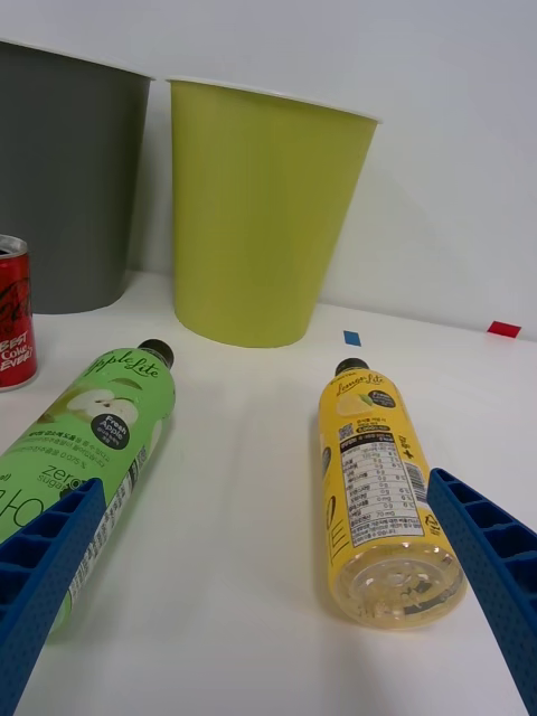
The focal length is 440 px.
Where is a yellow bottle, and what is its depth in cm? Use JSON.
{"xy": [375, 492], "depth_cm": 21.5}
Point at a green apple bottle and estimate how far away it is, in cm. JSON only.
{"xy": [95, 449], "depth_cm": 20.8}
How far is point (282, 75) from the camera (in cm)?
47.9
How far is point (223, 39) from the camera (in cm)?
46.4
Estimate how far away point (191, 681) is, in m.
0.182
